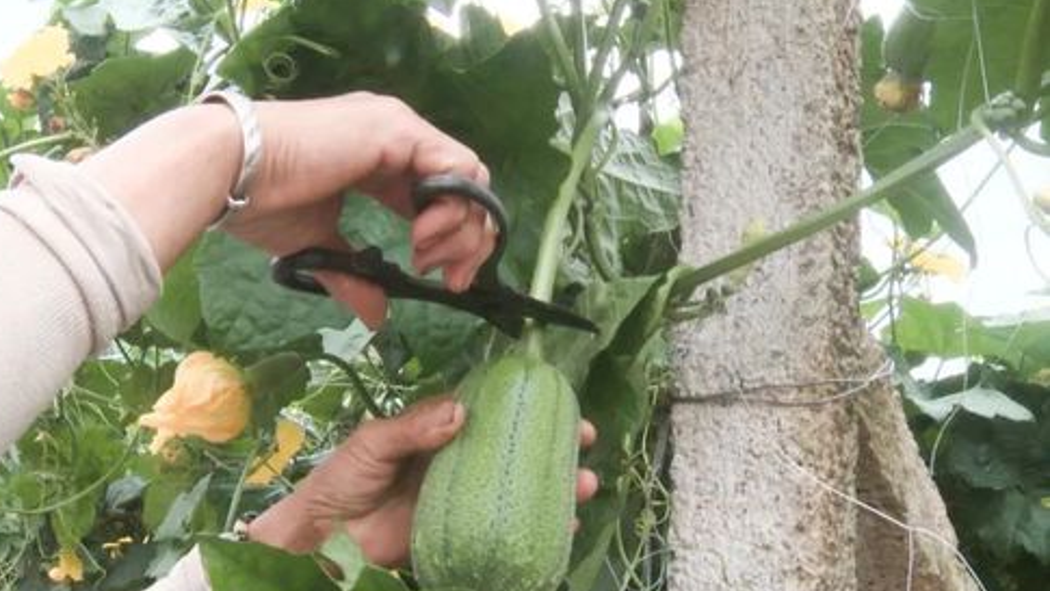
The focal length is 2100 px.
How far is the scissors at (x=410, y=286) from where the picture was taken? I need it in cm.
107.7 cm
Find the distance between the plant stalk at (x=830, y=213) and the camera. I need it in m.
1.063 m
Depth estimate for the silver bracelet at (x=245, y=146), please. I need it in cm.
96.2 cm
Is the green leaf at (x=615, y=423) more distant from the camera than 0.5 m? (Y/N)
Y
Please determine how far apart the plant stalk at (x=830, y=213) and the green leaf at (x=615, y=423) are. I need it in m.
0.161 m
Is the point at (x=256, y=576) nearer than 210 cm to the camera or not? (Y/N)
Y
